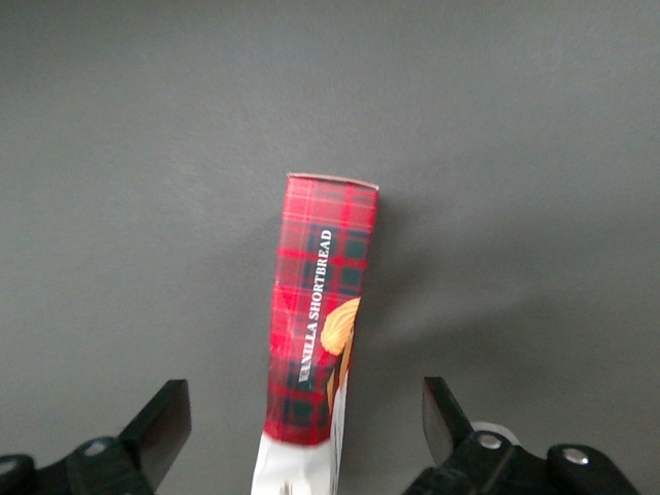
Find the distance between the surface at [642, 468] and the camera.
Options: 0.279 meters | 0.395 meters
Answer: 0.279 meters
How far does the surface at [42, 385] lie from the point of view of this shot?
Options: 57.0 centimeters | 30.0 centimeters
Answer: 30.0 centimeters
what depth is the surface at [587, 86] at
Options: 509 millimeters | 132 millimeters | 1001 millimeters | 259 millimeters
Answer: 259 millimeters
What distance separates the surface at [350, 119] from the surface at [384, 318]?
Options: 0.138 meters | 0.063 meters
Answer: 0.138 meters
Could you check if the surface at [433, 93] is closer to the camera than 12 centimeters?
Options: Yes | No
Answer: No
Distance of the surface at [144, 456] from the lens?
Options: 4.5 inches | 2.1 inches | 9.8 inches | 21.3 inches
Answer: 4.5 inches
